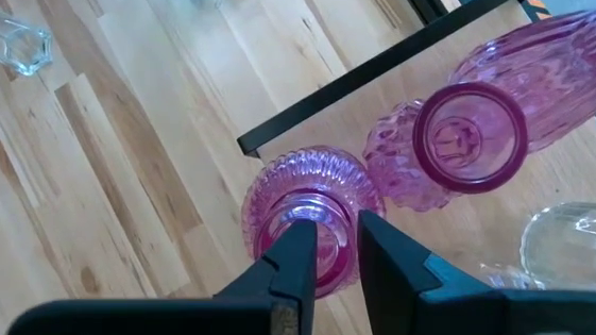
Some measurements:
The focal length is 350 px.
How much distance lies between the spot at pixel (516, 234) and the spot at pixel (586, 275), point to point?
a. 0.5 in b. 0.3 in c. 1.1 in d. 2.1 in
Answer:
d. 2.1 in
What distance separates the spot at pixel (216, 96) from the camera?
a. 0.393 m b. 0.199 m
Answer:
a. 0.393 m
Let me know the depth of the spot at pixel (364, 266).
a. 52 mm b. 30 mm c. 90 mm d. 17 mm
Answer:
c. 90 mm
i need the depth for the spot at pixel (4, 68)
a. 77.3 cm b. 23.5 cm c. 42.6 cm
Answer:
c. 42.6 cm
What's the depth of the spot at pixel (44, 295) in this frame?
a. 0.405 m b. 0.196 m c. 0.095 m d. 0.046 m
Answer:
a. 0.405 m
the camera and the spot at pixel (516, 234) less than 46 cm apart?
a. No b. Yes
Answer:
b. Yes
